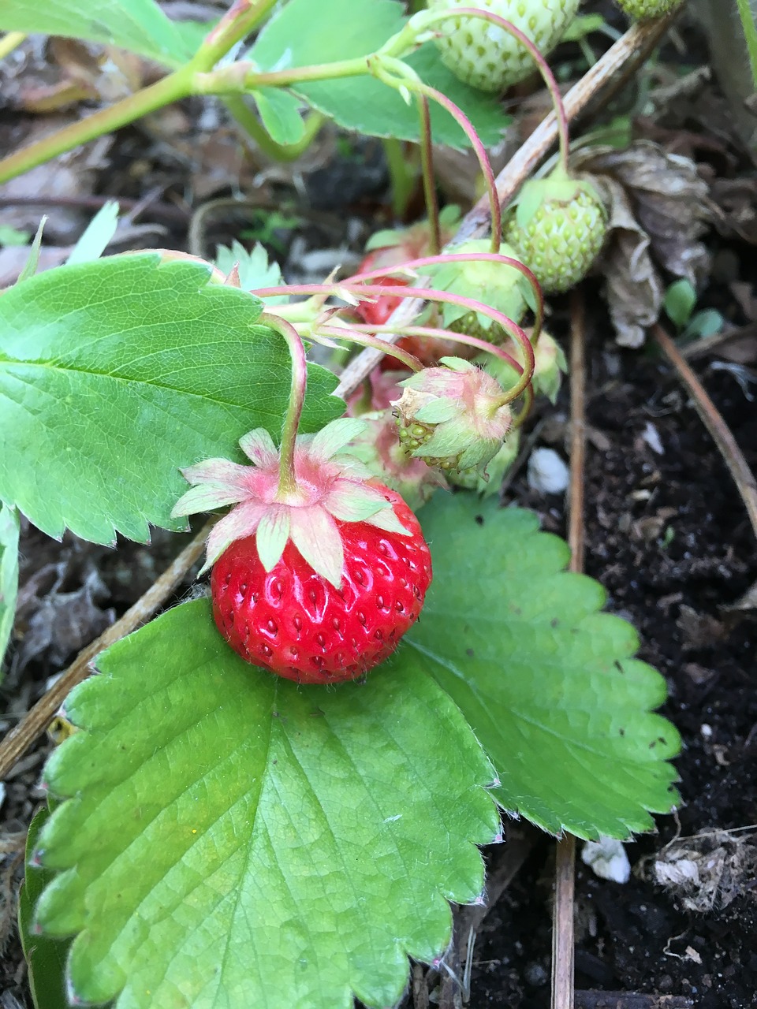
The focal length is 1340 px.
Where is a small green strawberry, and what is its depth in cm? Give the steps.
Position in the image: (557, 229)
Opposite edges: (554, 294), (558, 169)
Size in the image = sqrt((558 - 554)^2 + (294 - 169)^2) = 125 px
Real size ≈ 1.7 cm
Depth = focal length * real size / size in the image = 1340 * 1.7 / 125 = 18.2 cm
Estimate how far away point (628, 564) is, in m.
0.199
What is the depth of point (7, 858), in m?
0.173
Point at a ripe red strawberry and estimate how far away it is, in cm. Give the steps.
Position in the image: (311, 557)
Opposite edges: (244, 436), (370, 668)
Size in the image = sqrt((370 - 244)^2 + (668 - 436)^2) = 264 px
Real size ≈ 3.0 cm
Depth = focal length * real size / size in the image = 1340 * 3.0 / 264 = 15.2 cm
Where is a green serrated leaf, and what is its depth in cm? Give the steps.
Position in the image: (542, 673)
Opposite edges: (436, 497), (633, 831)
Size in the image = sqrt((633 - 436)^2 + (831 - 497)^2) = 388 px
Real size ≈ 5.2 cm
Depth = focal length * real size / size in the image = 1340 * 5.2 / 388 = 18.0 cm
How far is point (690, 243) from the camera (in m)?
0.205
